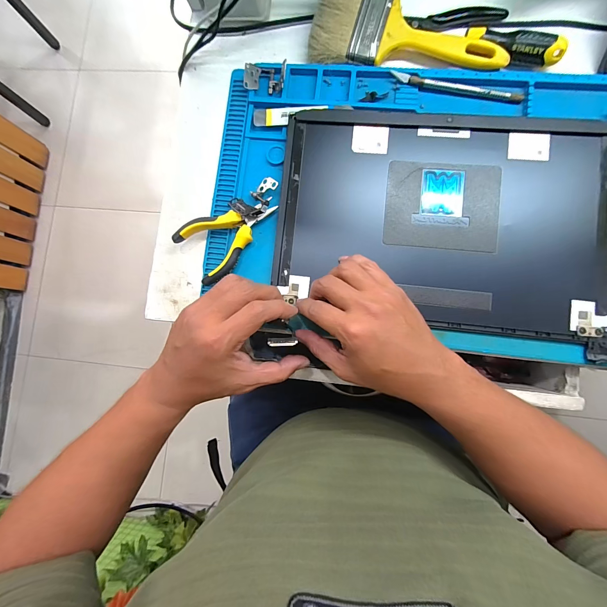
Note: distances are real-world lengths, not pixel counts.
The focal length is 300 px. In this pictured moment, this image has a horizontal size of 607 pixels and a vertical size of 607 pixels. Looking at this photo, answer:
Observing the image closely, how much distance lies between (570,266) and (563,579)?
0.916 feet

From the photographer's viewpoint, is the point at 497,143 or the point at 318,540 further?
the point at 497,143

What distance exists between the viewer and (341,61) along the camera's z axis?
1.175 feet

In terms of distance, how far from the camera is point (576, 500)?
24.9 cm

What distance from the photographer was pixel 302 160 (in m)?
0.346

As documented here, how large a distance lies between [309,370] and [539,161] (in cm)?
35.0

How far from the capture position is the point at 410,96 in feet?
1.164

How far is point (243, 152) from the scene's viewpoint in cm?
36.1

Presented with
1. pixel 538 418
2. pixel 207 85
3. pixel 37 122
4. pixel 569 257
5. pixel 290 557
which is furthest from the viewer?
pixel 37 122

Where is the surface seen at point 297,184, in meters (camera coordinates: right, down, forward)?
(-0.007, -0.139, 0.344)

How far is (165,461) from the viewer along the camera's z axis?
1069 mm

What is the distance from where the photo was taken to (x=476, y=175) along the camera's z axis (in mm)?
330

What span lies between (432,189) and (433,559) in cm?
33.2

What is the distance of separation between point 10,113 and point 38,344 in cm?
93.2

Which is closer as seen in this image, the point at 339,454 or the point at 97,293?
the point at 339,454

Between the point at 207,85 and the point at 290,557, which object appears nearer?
the point at 290,557

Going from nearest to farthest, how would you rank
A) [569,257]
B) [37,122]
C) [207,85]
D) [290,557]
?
[290,557]
[569,257]
[207,85]
[37,122]

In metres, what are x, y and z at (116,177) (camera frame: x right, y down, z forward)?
(-0.784, -0.530, 1.240)

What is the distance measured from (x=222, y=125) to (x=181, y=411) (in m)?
0.339

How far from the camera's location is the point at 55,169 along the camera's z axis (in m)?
1.210

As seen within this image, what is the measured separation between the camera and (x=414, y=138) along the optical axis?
0.339 m

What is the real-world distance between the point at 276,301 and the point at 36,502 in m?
0.280

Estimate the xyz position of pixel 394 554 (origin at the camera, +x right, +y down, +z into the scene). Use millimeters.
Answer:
(62, 170, 200)
